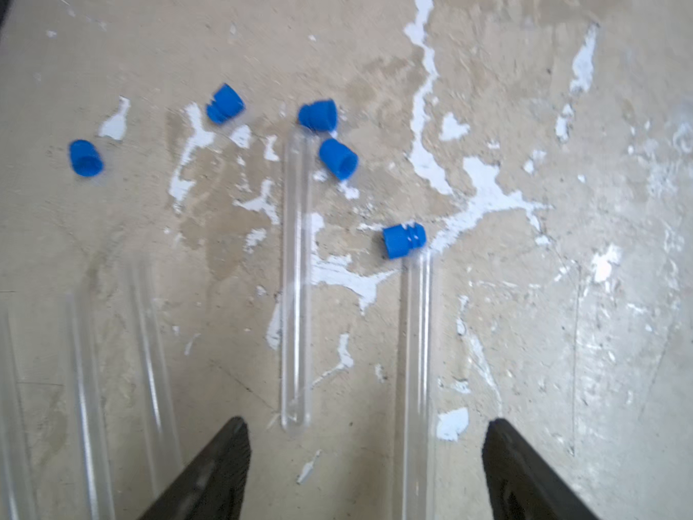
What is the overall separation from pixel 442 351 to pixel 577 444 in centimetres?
6.7

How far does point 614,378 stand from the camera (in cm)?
14.8

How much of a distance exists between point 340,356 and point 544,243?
0.376 ft

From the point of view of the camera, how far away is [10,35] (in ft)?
0.95

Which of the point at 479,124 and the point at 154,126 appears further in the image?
the point at 154,126

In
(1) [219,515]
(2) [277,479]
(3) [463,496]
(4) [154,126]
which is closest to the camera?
(1) [219,515]

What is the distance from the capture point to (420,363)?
16.9 cm

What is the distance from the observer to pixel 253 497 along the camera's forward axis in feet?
0.58

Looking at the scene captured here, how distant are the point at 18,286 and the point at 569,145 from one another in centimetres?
34.2

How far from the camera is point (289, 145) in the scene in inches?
8.21

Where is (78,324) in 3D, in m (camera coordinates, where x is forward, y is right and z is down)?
(0.221, -0.161, 0.036)

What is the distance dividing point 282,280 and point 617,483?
176 mm

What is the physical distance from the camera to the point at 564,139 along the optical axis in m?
0.17

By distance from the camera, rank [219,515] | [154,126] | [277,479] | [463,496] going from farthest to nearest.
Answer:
[154,126] > [277,479] > [463,496] > [219,515]

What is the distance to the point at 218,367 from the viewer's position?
194 mm

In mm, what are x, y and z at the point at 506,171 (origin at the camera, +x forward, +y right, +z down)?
(175, 84, -44)

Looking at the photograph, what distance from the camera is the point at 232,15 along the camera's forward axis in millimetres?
238

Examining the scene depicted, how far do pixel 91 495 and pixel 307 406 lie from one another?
5.07 inches

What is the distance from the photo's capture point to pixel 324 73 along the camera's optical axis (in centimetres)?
21.2

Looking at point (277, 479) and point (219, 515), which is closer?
point (219, 515)

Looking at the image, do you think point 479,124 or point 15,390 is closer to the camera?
point 479,124

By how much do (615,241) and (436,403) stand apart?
0.11 m

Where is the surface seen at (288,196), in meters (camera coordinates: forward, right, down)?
(0.203, -0.033, -0.035)
